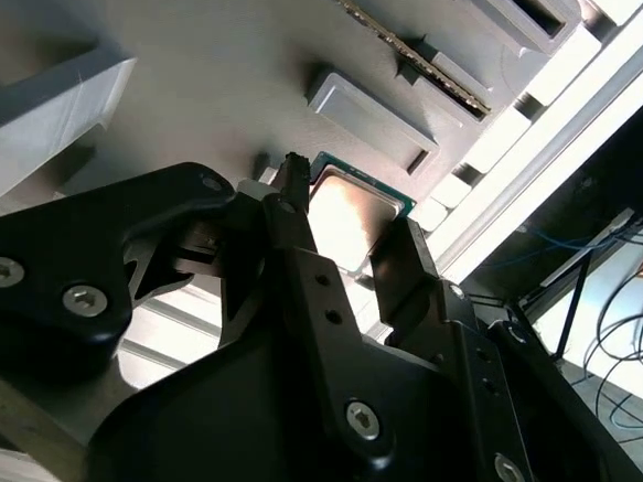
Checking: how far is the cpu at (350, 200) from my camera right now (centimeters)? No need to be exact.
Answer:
about 15 cm
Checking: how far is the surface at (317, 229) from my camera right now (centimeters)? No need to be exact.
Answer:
about 15 cm
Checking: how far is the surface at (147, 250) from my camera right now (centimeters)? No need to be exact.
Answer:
about 9 cm
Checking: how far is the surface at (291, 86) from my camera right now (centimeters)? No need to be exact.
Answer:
about 18 cm
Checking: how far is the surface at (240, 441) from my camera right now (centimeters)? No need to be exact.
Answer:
about 6 cm
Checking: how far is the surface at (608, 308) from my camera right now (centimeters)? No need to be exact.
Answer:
about 125 cm
